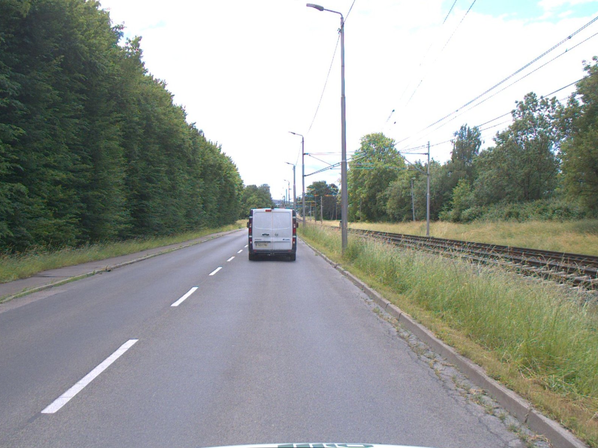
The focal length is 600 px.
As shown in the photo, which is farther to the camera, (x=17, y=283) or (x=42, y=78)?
(x=42, y=78)

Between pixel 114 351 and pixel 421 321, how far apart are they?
14.3 feet

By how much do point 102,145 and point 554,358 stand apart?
86.3ft

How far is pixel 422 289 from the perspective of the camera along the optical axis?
10.9 metres

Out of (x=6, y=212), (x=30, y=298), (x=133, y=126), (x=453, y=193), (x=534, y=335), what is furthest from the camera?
(x=453, y=193)

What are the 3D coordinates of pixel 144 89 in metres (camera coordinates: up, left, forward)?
(7.23, 8.73, 34.00)

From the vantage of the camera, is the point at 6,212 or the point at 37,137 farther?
the point at 37,137

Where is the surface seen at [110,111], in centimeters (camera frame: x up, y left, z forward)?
(607, 1060, 3386)

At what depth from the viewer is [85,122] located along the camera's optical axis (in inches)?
1043

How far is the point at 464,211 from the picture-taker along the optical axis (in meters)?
74.1

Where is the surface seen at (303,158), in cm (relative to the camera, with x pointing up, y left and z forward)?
(575, -40, 5516)

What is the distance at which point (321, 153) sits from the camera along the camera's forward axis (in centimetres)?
5584

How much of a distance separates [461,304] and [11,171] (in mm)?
17426

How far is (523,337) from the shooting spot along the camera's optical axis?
6522mm

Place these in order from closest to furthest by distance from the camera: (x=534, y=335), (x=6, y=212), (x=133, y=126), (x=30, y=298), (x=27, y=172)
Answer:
(x=534, y=335) → (x=30, y=298) → (x=6, y=212) → (x=27, y=172) → (x=133, y=126)

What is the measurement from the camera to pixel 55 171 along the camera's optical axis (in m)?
23.3

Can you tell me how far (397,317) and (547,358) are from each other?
11.5 feet

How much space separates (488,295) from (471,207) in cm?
6821

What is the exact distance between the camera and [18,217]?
2118 centimetres

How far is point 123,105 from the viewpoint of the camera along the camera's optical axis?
3406 cm

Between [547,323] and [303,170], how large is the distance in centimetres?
4903

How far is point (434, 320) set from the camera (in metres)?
8.81

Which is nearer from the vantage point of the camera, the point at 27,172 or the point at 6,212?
the point at 6,212
